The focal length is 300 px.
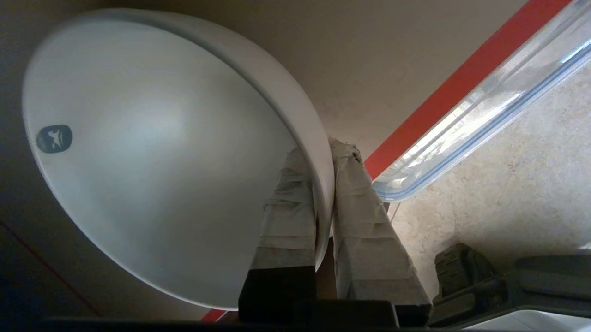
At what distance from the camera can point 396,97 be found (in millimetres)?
129

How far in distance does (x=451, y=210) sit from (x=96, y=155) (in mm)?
672

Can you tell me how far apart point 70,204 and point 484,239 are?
0.727m

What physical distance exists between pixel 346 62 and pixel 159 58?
0.082 metres

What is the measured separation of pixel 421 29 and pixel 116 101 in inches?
5.43

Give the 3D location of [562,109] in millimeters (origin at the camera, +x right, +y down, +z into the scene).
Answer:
(454, -98, 499)

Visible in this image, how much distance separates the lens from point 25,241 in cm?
34.3

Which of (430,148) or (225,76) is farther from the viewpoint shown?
(430,148)

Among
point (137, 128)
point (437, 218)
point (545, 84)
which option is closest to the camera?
point (137, 128)

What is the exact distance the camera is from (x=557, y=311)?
0.381 metres

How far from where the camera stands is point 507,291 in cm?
42.9

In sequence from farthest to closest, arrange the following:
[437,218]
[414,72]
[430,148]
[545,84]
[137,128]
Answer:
[437,218]
[430,148]
[545,84]
[137,128]
[414,72]

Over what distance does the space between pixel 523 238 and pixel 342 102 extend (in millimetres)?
665

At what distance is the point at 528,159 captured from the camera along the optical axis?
548 millimetres

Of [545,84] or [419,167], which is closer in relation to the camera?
[545,84]

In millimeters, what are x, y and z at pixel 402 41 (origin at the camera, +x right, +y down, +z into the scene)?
(43, -51, 120)

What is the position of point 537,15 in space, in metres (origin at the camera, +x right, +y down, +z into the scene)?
(0.082, -0.051, 0.099)

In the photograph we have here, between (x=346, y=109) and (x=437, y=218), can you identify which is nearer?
(x=346, y=109)

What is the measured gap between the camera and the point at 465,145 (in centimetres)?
30.1

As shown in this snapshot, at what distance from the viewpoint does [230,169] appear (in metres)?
0.169

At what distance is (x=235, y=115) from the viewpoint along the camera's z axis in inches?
6.01

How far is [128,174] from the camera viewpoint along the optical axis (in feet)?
0.515

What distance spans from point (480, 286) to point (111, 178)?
0.536 metres
